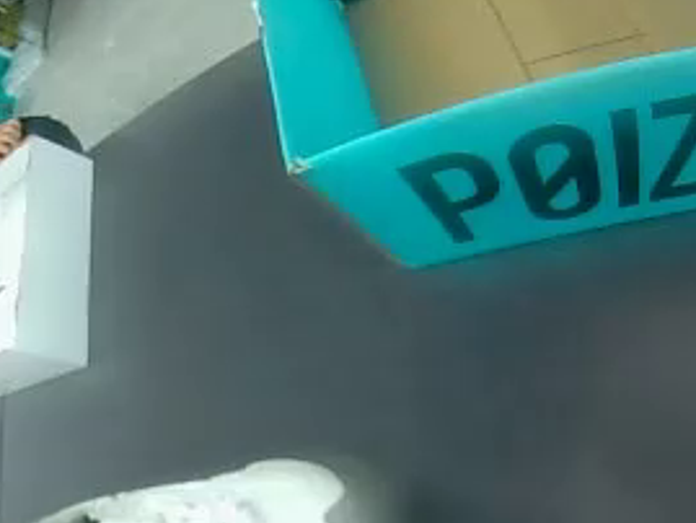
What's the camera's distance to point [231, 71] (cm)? about 58.4 cm
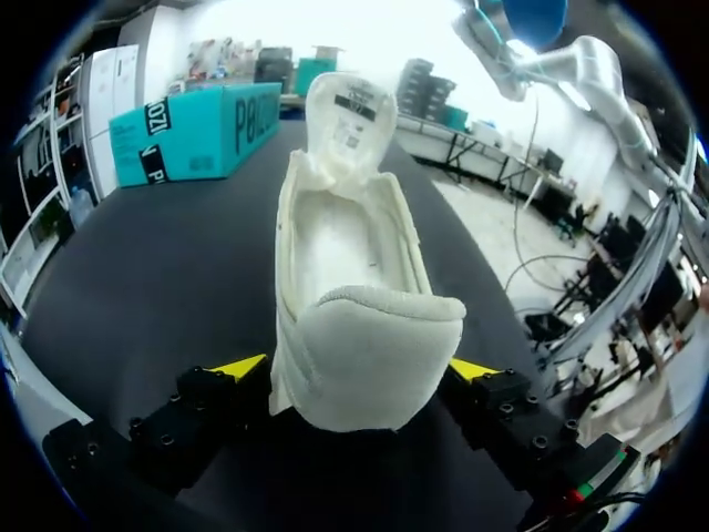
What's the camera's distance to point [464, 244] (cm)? about 31.0 cm
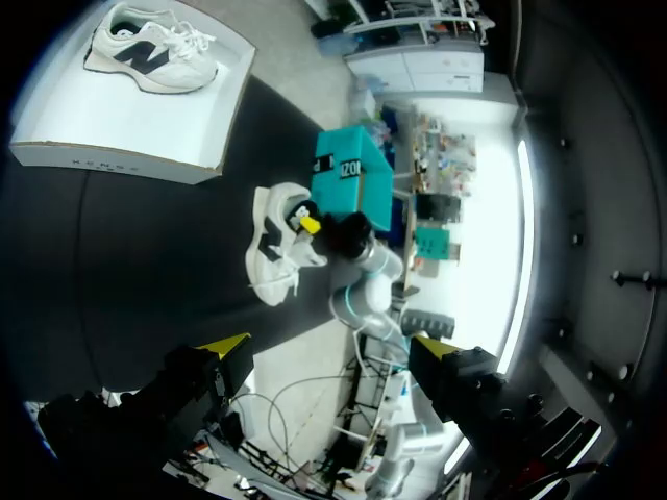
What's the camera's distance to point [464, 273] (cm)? about 276.2 cm
